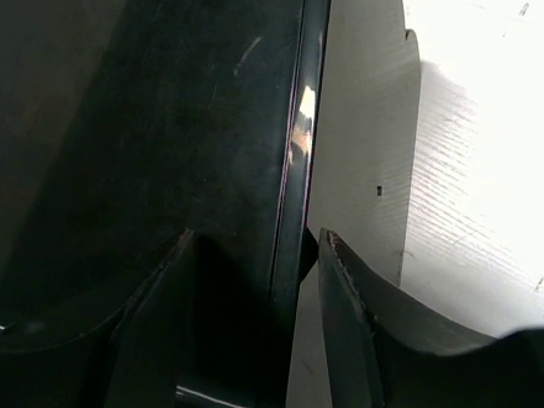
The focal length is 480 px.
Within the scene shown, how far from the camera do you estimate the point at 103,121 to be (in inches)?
6.79

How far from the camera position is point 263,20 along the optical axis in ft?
0.482

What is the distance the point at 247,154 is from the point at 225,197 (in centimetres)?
1.5

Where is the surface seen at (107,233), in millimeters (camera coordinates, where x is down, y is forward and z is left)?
(10, 168, 57)

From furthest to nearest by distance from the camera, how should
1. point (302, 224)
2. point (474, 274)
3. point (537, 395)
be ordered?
point (474, 274) > point (302, 224) > point (537, 395)

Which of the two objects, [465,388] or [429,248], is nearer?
[465,388]

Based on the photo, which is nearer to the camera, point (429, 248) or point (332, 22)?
point (332, 22)

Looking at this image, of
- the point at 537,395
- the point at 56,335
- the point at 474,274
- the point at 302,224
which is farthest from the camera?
the point at 474,274

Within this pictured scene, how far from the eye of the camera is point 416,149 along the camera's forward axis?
12.06 inches

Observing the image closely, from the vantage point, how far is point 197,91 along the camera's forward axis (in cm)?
15.5

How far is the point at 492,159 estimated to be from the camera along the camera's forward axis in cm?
28.8

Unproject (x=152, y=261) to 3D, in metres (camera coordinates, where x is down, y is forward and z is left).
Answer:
(0.014, 0.115, 0.028)

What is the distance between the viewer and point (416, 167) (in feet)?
1.004

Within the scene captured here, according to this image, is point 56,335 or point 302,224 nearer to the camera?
point 56,335

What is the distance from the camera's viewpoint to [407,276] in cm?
30.3

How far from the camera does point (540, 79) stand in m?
0.280

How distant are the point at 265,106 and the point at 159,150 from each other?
41mm

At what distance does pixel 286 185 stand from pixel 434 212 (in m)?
0.187

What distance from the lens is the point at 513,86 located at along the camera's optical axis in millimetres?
286

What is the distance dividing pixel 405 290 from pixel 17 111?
0.234 m

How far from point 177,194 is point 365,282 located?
7.7 centimetres

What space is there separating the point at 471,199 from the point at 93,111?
0.727ft

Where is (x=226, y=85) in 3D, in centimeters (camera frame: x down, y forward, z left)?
(-3.7, 15.1, 1.4)
